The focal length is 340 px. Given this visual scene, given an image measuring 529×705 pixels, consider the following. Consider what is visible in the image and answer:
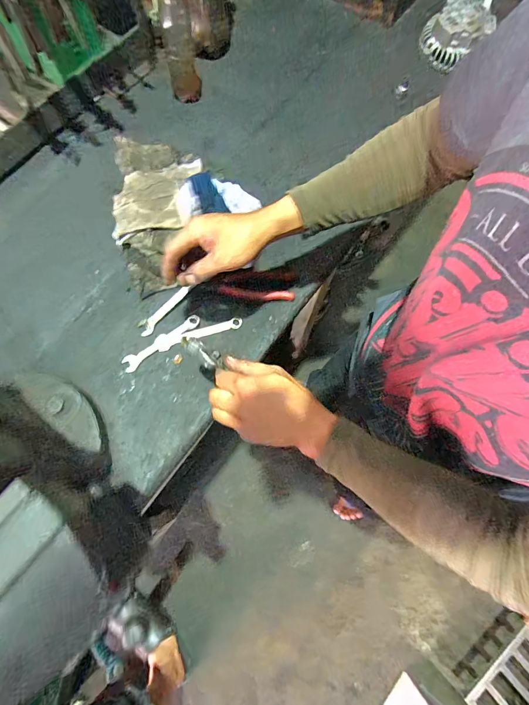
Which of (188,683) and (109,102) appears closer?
(109,102)

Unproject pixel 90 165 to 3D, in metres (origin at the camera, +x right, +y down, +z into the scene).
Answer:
(-0.345, -0.371, 0.680)

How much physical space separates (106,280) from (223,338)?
23.7 centimetres

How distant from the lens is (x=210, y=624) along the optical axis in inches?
46.98

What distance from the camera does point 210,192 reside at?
2.016 ft

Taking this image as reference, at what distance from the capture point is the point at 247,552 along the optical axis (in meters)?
1.276

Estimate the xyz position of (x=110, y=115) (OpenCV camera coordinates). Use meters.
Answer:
(-0.316, -0.487, 0.703)

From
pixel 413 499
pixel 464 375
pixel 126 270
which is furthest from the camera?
pixel 126 270

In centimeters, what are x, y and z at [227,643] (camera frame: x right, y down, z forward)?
(-12.8, 101.5, 119.6)

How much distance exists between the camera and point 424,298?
31.7 cm

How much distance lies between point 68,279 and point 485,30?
37.34 inches

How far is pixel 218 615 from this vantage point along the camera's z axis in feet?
3.958

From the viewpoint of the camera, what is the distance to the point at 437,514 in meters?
0.317

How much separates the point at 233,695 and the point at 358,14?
1.985m

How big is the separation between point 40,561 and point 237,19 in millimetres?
1016

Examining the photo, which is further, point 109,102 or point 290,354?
point 109,102

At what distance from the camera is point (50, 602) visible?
272mm

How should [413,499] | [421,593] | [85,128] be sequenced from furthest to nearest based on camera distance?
[421,593]
[85,128]
[413,499]

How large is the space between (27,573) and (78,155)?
2.385ft

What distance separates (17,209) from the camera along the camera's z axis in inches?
25.94

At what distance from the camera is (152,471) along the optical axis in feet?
1.711

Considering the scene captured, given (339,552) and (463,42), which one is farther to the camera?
(339,552)

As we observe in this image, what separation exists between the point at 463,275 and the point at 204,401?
1.343 ft
